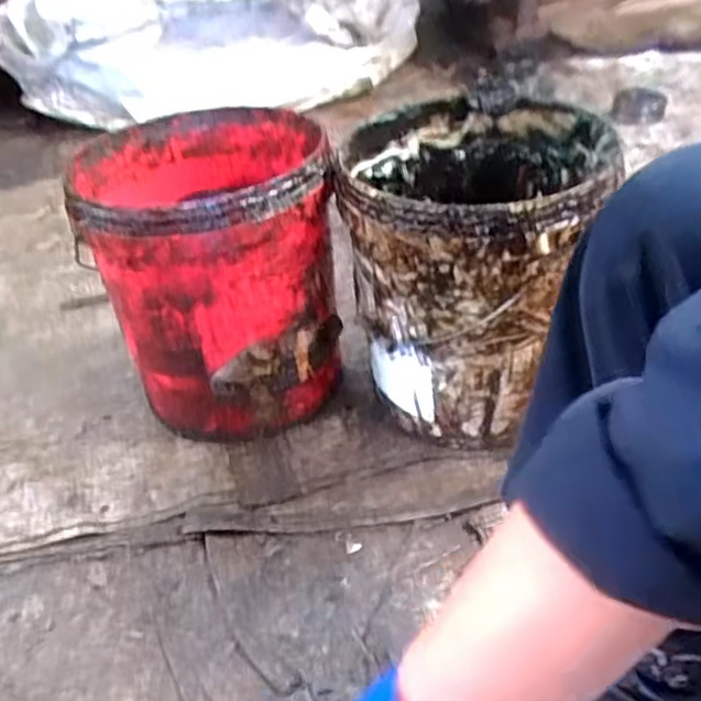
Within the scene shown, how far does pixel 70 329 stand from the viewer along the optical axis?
1.147 m

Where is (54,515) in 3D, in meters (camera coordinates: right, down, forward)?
(-0.338, 0.188, 0.833)

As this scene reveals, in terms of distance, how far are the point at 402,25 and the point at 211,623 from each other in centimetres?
155.8

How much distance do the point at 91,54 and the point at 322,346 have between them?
1389 millimetres

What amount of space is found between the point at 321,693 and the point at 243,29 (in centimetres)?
163.6

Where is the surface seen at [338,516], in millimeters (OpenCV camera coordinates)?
(-13, 185, 811)

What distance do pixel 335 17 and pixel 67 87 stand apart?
73.3cm

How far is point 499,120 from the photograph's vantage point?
2.859 feet

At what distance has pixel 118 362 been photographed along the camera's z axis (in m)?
1.057

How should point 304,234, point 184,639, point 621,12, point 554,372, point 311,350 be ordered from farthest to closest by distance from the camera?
point 621,12
point 311,350
point 304,234
point 184,639
point 554,372

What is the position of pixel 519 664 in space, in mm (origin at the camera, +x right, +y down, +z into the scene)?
(76, 140, 327)

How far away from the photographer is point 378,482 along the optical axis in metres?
0.843

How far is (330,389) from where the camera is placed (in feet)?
3.013

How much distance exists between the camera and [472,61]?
167.2 centimetres

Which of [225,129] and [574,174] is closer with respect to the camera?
[574,174]

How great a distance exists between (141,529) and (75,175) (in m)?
0.429

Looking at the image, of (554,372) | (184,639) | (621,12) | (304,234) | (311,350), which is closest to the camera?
(554,372)

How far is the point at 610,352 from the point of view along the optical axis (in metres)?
0.407

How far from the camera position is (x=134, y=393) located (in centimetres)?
100.6

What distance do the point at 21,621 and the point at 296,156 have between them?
0.619m

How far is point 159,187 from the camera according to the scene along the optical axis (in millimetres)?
946

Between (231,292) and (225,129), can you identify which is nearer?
(231,292)

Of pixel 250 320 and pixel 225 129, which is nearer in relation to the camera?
pixel 250 320
